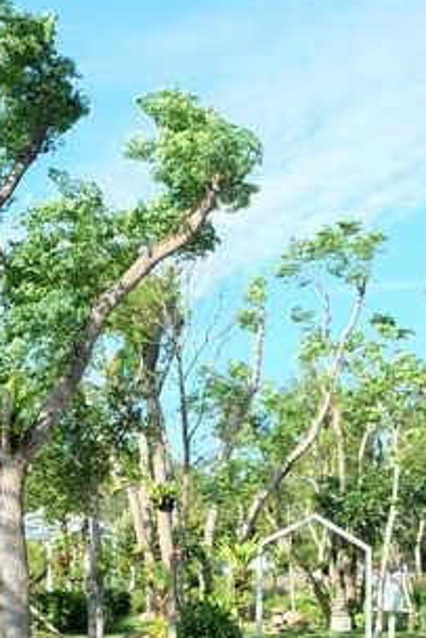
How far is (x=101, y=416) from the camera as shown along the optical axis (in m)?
20.0

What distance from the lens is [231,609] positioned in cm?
2048

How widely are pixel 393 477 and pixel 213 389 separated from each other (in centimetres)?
598

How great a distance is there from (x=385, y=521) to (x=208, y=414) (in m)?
6.85

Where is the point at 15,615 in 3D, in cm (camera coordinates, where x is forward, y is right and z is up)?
(1253, -223, -335)

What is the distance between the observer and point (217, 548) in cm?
2193

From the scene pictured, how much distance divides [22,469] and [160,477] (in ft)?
29.5

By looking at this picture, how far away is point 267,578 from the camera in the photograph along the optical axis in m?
46.3

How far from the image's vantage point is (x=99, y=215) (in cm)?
1436

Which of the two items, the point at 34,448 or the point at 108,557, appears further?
the point at 108,557

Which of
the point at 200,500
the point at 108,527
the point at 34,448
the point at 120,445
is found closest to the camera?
the point at 34,448

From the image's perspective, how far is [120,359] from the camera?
808 inches

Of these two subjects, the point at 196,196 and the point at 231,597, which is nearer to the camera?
the point at 196,196

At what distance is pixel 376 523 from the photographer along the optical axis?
27.5 meters

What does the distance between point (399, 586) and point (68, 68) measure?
18297mm

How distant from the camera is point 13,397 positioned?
12.8 m

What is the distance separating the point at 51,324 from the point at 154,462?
8.24 m

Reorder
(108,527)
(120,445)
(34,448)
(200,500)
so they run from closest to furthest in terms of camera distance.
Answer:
(34,448) < (120,445) < (200,500) < (108,527)

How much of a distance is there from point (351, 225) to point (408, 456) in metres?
8.09

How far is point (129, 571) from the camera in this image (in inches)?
1111

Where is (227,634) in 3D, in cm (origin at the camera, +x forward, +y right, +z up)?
(2034, 26, -582)

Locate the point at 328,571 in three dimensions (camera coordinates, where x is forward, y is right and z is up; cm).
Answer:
(3225, 337, -737)

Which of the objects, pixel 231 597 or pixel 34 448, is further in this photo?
pixel 231 597
